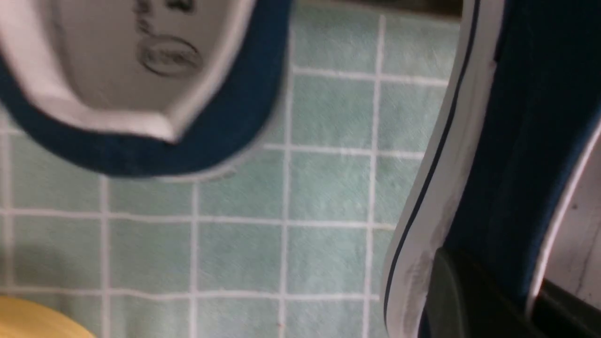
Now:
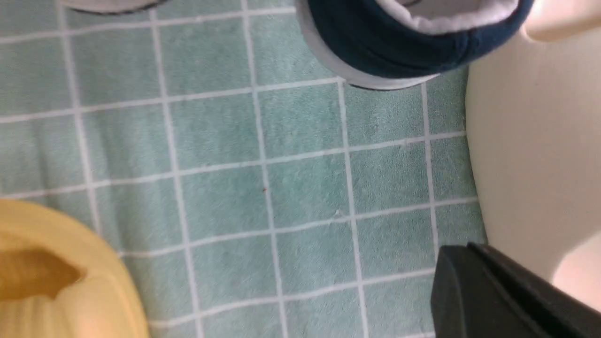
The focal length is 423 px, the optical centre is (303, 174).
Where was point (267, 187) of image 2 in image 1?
[282, 323]
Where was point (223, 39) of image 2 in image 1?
[264, 170]
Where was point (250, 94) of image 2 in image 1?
[279, 226]
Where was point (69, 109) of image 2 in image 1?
[100, 216]
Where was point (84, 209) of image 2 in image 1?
[95, 314]
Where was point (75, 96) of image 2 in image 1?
[109, 204]
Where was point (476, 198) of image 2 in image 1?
out of view
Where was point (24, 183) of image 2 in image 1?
[39, 281]
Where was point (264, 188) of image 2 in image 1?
[278, 324]
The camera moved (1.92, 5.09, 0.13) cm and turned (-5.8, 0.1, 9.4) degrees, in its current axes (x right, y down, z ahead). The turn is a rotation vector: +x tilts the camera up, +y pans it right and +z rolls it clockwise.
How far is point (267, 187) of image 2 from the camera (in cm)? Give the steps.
Same point in image 1: (282, 323)
Lens distortion: small
Corrected for the turn = (282, 323) rotated by (5.8, -0.1, -9.4) degrees = (302, 278)
Disparity in y = 278 - 187 = 91 px
Pixels from centre = 278 - 174 = 104 px
Depth = (focal length * move down - pixels from centre * move ahead) / disparity = (423 * 5.09 - 104 * 0.13) / 91 = (2153.07 - 13.52) / 91 = 2139.55 / 91 = 23.5 cm
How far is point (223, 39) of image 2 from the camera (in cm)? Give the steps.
Same point in image 1: (264, 170)
Lens distortion: small
Corrected for the turn = (264, 170) rotated by (5.8, -0.1, -9.4) degrees = (259, 134)
Disparity in y = 134 - 39 = 95 px
Pixels from centre = 134 - 174 = -40 px
Depth = (focal length * move down - pixels from centre * move ahead) / disparity = (423 * 5.09 - (-40) * 0.13) / 95 = (2153.07 - (-5.2)) / 95 = 2158.27 / 95 = 22.7 cm
